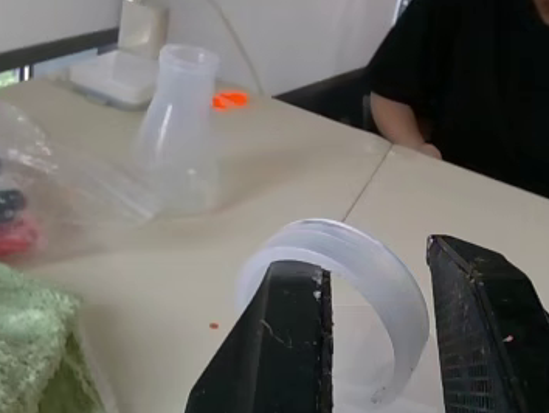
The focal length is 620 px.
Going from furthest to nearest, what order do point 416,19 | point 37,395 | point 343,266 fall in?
point 416,19
point 37,395
point 343,266

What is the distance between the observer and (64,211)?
466mm

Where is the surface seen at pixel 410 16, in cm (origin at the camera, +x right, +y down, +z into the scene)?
(23.9, -33.5, 105.9)

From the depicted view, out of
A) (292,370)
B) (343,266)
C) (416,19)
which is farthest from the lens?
(416,19)

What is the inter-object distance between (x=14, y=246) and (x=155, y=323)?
113mm

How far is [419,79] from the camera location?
1075 millimetres

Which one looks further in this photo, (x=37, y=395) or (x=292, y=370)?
(x=37, y=395)

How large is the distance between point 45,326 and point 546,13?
89.7cm

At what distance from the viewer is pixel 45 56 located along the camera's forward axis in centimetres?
98.7

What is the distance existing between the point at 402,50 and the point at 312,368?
1069mm

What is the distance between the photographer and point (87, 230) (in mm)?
484

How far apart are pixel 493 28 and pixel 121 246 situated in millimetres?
760

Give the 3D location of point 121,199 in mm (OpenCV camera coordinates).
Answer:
(-117, -5, 482)

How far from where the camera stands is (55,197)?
0.464 metres

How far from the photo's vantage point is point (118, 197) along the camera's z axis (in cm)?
48.1

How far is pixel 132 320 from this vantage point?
40.7 centimetres

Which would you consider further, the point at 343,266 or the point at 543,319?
the point at 343,266

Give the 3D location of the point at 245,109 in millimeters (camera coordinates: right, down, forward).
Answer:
(-36, -124, 787)

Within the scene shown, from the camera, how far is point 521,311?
71 millimetres

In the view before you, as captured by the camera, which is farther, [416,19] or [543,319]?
[416,19]

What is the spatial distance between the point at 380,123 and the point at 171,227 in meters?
0.666

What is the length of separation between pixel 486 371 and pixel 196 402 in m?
0.033

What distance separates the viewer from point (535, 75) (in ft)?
3.211
